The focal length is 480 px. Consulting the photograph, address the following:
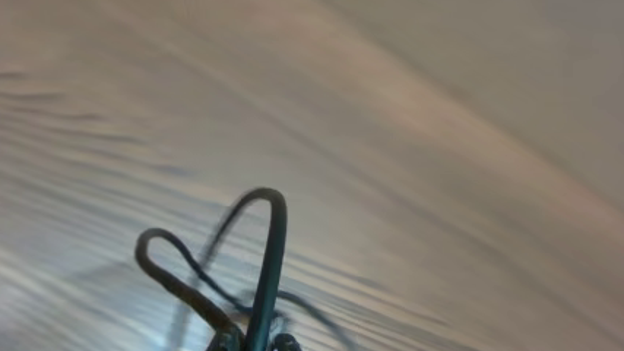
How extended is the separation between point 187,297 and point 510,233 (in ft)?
1.130

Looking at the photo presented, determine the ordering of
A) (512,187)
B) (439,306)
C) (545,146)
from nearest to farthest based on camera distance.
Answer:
(439,306), (512,187), (545,146)

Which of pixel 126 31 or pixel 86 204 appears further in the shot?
pixel 126 31

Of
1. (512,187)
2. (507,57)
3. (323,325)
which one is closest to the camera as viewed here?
(323,325)

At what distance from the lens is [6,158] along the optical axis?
0.313m

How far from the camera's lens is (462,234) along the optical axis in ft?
1.568

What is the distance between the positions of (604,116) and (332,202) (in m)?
0.311

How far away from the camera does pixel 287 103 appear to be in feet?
1.455

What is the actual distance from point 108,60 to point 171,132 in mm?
80

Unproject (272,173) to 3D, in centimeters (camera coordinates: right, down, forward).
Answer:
(-3.5, -0.2, 40.7)

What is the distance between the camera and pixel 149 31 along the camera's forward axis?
0.407m

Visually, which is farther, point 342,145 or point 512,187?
point 512,187

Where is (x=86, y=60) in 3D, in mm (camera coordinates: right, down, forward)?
(-182, -93, 370)

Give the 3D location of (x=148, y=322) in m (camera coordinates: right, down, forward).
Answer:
(-0.113, 0.101, 0.315)

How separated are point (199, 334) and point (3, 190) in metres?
0.168

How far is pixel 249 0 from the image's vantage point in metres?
0.473

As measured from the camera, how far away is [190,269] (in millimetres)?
342

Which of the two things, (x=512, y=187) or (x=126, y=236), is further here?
(x=512, y=187)

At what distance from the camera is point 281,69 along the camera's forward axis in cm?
45.6

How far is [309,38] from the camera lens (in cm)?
48.9

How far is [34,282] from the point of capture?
0.292 metres

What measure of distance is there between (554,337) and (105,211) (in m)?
0.432

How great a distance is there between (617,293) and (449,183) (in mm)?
235
